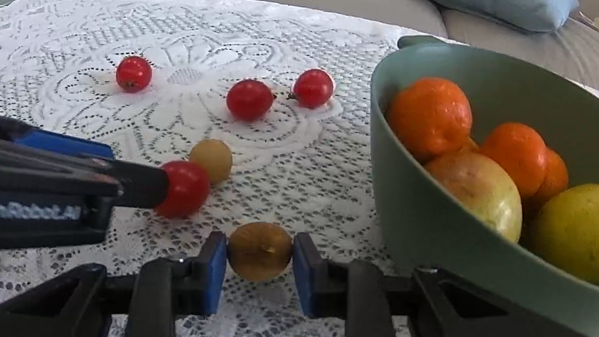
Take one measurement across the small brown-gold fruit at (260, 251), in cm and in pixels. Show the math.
Actual size ≈ 2.4 cm
Opposite edges: (260, 221), (260, 282)
Apparent size = 282 − 221 = 61 px
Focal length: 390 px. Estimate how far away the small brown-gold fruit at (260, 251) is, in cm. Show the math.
Distance = focal length × actual size ÷ apparent size = 390 × 2.4 ÷ 61 = 15.3 cm
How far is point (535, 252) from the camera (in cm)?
16.7
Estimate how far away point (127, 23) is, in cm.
45.1
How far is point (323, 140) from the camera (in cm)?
27.3
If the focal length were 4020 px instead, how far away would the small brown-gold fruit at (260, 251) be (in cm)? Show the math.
Distance = focal length × actual size ÷ apparent size = 4020 × 2.4 ÷ 61 = 158.2 cm
